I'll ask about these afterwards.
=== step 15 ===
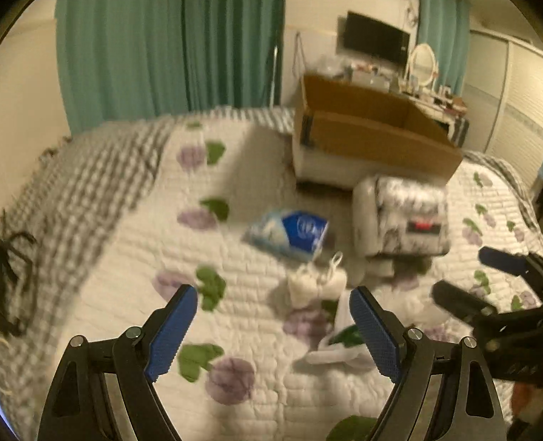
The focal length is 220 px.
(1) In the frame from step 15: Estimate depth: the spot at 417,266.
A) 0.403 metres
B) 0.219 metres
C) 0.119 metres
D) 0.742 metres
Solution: B
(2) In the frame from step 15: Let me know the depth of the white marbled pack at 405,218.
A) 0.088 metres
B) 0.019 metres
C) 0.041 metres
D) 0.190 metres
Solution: D
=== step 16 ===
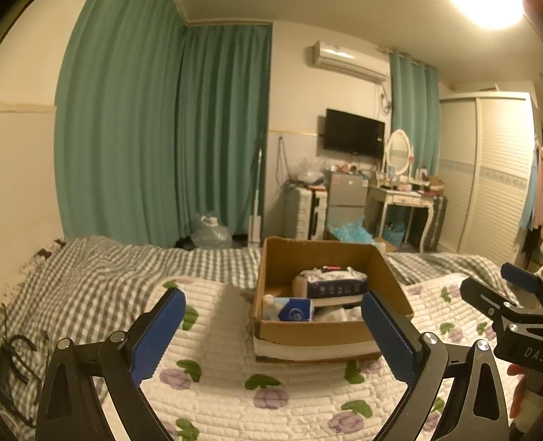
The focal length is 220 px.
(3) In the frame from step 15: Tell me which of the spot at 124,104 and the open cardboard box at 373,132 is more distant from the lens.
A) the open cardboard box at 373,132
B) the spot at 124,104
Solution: B
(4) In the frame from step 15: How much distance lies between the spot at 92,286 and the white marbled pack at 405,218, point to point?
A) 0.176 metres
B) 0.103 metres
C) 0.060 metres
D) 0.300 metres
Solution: D
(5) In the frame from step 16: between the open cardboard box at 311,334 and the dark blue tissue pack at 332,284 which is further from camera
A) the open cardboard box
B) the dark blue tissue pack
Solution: B
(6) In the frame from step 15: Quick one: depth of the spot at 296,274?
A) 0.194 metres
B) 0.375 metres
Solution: A
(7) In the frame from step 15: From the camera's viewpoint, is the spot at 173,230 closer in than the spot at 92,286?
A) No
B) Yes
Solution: A
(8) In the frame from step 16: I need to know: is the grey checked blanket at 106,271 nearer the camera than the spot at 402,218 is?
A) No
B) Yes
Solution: B
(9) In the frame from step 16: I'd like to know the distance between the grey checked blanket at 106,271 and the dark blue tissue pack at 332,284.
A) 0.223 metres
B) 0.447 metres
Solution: B
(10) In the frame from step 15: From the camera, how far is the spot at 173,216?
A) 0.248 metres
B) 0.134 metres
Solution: A
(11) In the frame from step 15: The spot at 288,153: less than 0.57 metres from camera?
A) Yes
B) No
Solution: A
